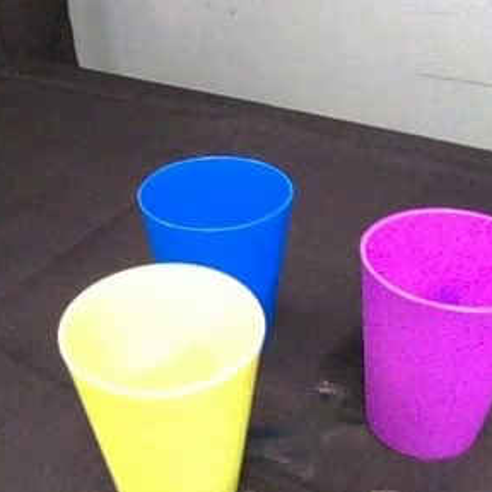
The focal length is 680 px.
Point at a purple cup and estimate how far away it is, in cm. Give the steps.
Position in the image: (458, 282)
Edges: (371, 429), (482, 213)
Span in the image = √((482 - 371)² + (429 - 213)²) = 243 px
Actual span ≈ 9.3 cm
Depth = focal length × actual span / span in the image = 680 × 9.3 / 243 = 26.0 cm
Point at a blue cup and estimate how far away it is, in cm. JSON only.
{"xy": [214, 212], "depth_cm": 31.5}
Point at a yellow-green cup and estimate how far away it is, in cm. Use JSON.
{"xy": [161, 340], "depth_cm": 24.1}
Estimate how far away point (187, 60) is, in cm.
92.7
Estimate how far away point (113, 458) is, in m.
0.218
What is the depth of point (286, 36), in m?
0.815
